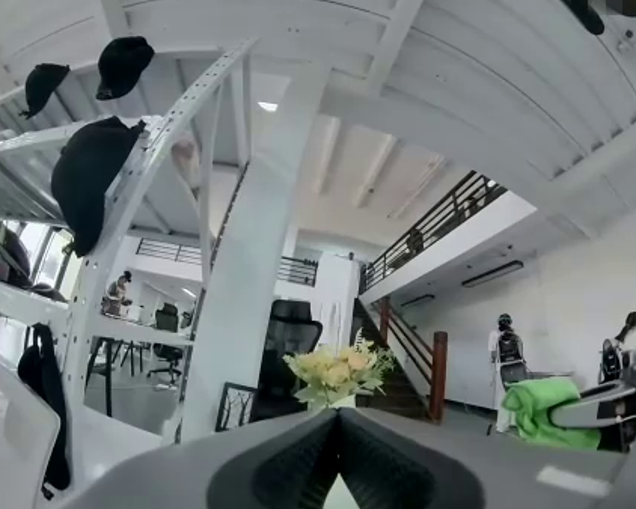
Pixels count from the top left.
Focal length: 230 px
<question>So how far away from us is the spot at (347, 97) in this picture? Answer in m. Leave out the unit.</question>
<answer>1.47</answer>
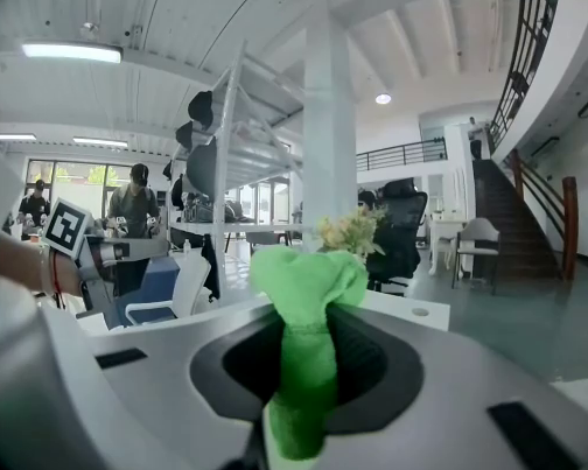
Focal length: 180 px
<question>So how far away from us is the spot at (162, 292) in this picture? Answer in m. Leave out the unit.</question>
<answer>1.23</answer>
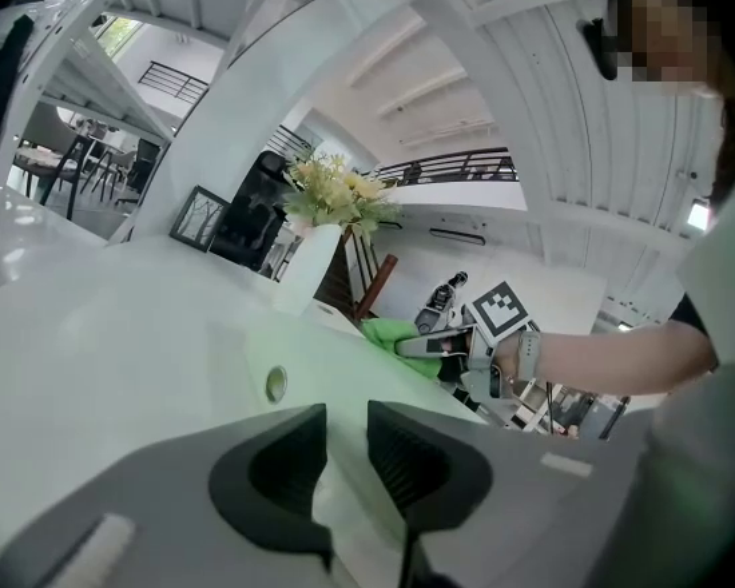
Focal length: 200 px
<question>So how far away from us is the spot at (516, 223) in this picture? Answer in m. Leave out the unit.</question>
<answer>2.72</answer>
